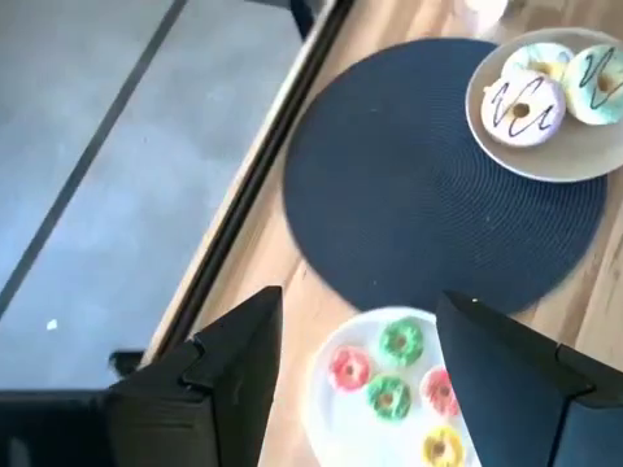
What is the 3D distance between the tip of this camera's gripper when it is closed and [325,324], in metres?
0.393

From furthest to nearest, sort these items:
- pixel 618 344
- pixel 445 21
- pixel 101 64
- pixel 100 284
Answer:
pixel 101 64 → pixel 100 284 → pixel 445 21 → pixel 618 344

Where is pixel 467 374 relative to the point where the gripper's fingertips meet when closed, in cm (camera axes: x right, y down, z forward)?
(1.8, 1.0, -2.1)

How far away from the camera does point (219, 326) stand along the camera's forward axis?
0.080m

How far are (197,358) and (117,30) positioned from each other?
7.832 feet

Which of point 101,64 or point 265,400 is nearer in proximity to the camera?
point 265,400

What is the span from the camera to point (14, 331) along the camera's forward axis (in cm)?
167.2

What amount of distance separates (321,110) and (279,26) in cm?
138.7

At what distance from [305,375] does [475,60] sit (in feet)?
1.484

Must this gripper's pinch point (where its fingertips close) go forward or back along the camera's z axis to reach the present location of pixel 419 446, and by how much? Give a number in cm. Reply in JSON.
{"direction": "forward", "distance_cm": 31.1}

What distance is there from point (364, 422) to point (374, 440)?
0.067 feet

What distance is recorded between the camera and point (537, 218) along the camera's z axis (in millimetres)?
462

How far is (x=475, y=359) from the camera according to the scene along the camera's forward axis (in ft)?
0.276

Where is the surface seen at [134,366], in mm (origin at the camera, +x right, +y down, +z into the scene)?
(-214, 162, 515)

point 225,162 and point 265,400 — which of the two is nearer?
point 265,400

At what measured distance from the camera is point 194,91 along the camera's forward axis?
1.790 metres

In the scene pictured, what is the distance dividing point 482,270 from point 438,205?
92 millimetres

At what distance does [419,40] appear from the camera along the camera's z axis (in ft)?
1.882

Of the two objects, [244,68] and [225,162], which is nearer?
[225,162]

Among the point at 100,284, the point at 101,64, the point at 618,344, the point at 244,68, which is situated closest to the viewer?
the point at 618,344

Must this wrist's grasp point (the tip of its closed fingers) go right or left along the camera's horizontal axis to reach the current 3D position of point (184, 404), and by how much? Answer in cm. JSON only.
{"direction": "left", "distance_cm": 2.9}

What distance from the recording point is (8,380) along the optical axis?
161.1 cm

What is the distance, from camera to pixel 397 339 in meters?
0.446

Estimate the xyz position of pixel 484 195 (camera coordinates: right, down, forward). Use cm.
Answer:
(20.4, -4.5, 48.6)

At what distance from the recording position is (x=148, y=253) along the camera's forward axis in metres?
1.608

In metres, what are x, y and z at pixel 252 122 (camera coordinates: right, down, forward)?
(-0.229, -0.432, 1.655)

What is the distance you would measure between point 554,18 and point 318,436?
23.27 inches
